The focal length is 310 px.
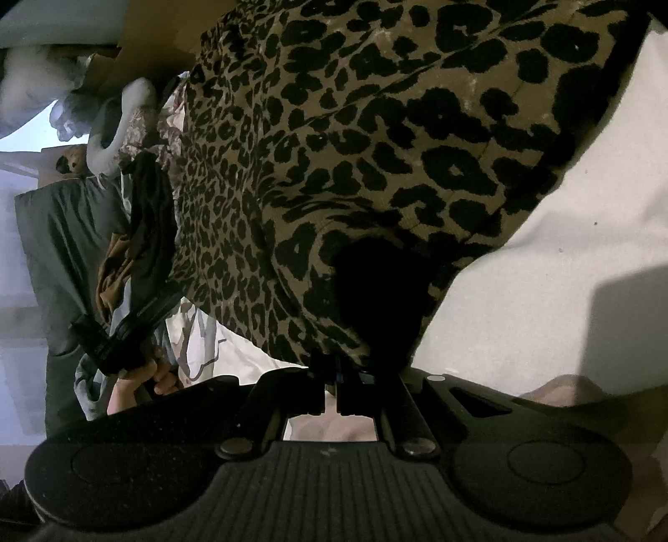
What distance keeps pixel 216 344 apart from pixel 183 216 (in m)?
0.214

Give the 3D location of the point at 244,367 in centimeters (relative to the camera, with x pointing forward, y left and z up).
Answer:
(28.6, 8.0, -8.5)

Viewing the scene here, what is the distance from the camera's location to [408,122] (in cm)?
11.5

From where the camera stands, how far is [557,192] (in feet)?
0.278

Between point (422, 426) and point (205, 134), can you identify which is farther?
point (205, 134)

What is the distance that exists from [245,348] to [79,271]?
0.723 metres

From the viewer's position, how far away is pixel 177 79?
0.570 meters

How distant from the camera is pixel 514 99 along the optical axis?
77mm

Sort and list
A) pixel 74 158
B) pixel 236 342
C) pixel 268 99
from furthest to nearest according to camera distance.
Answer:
pixel 74 158, pixel 236 342, pixel 268 99

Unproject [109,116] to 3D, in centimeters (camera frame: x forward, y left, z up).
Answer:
(61.3, 60.3, 44.8)

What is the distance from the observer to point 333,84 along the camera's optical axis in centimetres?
16.2

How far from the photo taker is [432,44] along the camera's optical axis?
110 mm

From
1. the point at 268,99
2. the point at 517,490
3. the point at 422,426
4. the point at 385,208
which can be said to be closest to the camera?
the point at 517,490

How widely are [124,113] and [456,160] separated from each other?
0.779 m

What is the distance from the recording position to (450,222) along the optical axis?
0.121 metres

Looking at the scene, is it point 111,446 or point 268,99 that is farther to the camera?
point 268,99

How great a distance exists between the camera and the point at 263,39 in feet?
0.690

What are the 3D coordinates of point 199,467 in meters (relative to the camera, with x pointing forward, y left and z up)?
(0.047, 0.024, -0.035)

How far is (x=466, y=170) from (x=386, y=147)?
40mm

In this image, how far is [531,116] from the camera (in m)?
0.076

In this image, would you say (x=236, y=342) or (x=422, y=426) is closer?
(x=422, y=426)

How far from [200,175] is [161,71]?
563 millimetres

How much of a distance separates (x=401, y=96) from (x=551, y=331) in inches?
4.22
